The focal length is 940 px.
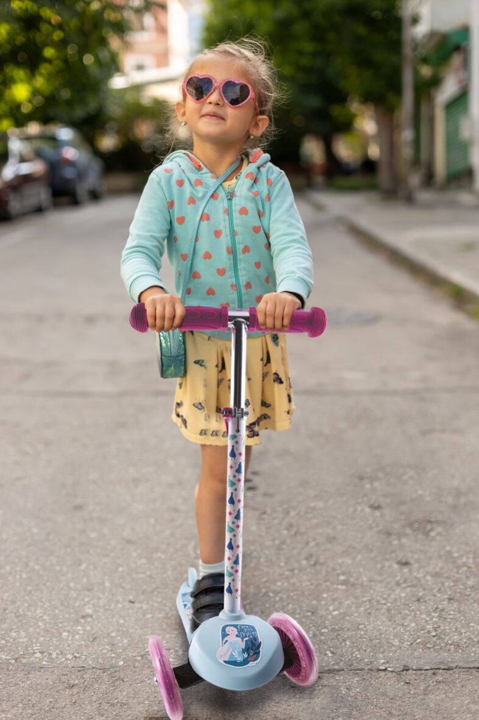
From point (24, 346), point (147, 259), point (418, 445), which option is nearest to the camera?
point (147, 259)

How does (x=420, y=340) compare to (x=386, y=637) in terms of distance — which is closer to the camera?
(x=386, y=637)

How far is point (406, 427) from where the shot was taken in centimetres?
489

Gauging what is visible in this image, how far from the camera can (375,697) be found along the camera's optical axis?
2.46m

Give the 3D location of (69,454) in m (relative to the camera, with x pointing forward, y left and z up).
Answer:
(4.57, 0.83, -0.46)

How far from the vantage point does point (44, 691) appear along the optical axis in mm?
2506

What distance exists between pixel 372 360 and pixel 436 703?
4.11 m

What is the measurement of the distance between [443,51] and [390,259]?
664 inches

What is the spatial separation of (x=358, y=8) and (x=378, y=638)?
19535 mm

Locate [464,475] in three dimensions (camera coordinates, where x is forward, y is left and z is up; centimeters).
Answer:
(419, -100, -51)

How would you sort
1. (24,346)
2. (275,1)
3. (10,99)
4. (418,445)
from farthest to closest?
(275,1) > (10,99) > (24,346) > (418,445)

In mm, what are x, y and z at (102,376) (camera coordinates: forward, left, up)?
(6102, 887, -105)

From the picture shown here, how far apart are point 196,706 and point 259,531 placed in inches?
47.3

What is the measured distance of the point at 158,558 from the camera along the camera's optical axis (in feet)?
11.1

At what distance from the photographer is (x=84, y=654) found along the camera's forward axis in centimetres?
271

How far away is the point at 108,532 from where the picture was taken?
363 cm

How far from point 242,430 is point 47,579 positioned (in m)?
1.23

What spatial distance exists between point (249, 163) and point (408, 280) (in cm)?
749

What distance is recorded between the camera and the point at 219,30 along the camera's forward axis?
33906 millimetres

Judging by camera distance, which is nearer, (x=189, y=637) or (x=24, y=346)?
(x=189, y=637)

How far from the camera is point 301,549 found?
3445 millimetres

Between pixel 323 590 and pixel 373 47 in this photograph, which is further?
pixel 373 47

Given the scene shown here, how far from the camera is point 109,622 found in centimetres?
291
